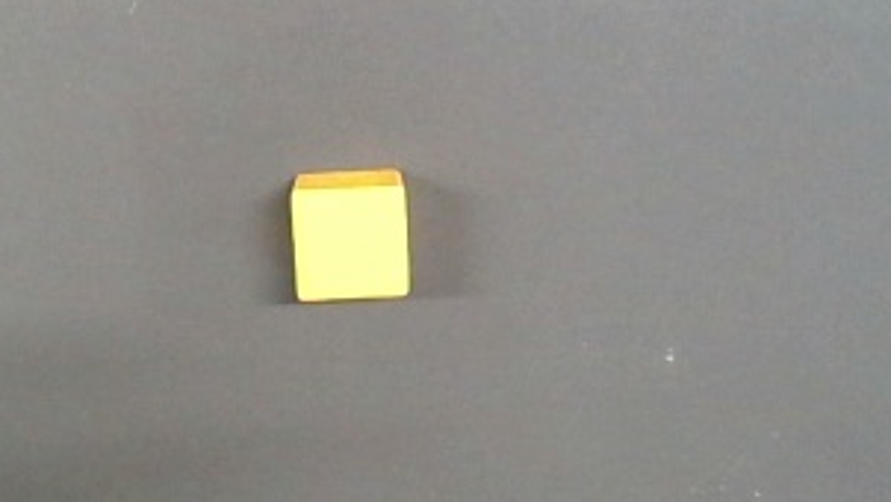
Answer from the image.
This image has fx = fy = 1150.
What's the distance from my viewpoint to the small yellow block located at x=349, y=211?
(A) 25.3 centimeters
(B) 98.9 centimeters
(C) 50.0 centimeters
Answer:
(C)
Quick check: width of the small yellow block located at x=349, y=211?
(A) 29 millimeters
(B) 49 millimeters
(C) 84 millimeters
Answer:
(B)
